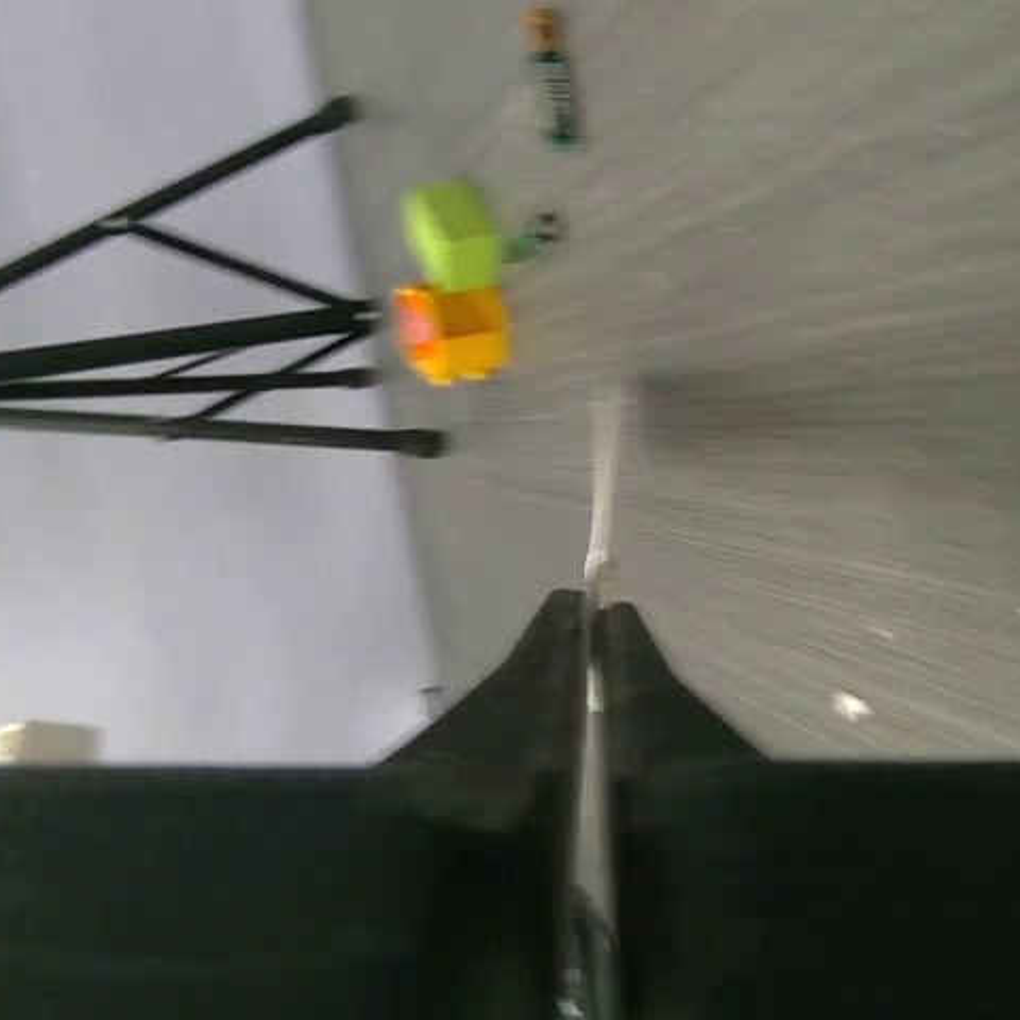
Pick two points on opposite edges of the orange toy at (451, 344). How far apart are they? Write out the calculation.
True size ≈ 3.9 cm
Edges: (451, 294), (451, 383)
Size in pixels = 383 − 294 = 89 px
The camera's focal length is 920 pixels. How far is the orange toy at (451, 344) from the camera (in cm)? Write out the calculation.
Distance from the camera = focal length × true size / size in pixels = 920 × 3.9 / 89 = 40.3 cm
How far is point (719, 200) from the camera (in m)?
0.23
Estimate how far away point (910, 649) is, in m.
0.20
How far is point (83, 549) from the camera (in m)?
0.75
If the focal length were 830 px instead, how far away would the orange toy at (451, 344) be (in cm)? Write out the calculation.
Distance from the camera = focal length × true size / size in pixels = 830 × 3.9 / 89 = 36.4 cm
